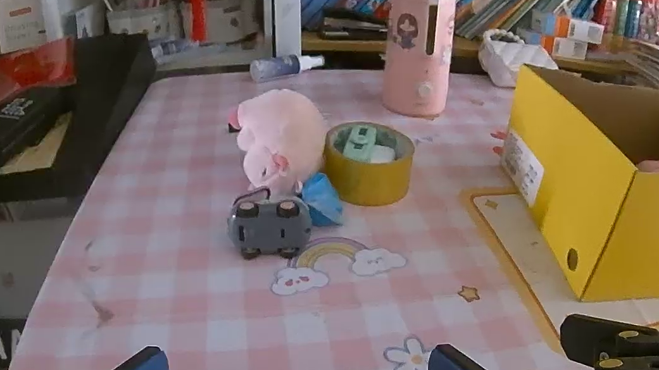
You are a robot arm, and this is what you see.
(1) Estimate how far from the lens the yellow tape roll @ (370, 164) is. Measure in centimeters.
Solution: 39.7
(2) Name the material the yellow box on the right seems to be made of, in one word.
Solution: Cardboard
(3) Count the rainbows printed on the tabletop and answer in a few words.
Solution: One rainbow
(4) check: width of the yellow tape roll @ (370, 164) < 6.2 cm? True or false?
Solution: False
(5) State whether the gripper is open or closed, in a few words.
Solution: It is open
